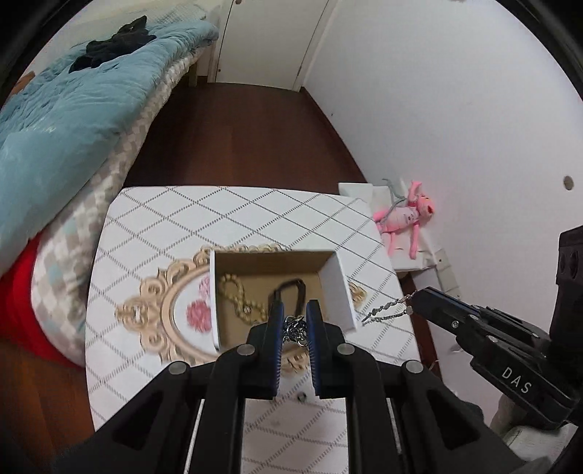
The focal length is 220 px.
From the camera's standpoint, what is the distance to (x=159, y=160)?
0.946m

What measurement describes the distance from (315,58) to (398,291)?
214.8 cm

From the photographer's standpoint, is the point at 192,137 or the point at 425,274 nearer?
the point at 425,274

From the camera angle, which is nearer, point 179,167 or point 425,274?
point 425,274

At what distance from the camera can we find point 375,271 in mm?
418

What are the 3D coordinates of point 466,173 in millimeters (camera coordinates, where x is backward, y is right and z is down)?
(-614, 648, -276)

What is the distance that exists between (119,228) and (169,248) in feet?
0.364

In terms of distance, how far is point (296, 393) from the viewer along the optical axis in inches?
10.52

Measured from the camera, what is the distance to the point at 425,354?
0.817 metres

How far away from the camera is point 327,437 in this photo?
23.9 cm

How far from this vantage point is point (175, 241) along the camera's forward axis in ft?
1.072

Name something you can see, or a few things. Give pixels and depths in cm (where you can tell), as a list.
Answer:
- silver chain (386, 314)
- gold bead necklace (237, 297)
- pink plush toy (405, 219): 82.3 cm
- black band (292, 288)
- open white box (343, 288): 30.1 cm
- blue duvet (66, 109)

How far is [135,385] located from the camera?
0.660ft

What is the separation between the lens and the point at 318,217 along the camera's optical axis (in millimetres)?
444

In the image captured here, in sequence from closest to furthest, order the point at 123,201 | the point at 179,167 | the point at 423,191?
the point at 123,201, the point at 423,191, the point at 179,167

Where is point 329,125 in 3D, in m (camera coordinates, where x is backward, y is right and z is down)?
(-1.498, 0.279, -0.922)

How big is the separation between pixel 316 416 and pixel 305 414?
0.017 m

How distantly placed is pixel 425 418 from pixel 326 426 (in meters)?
0.294
